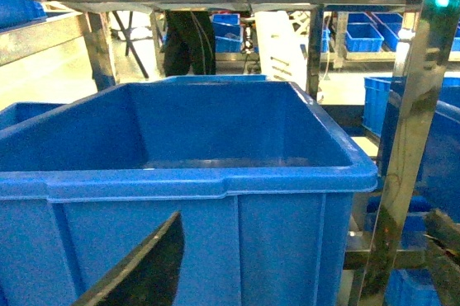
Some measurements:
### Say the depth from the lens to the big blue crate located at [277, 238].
roughly 26.3 cm

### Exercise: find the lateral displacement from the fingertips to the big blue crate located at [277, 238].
left by 0.2 cm

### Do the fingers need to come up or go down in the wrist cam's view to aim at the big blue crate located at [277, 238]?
down

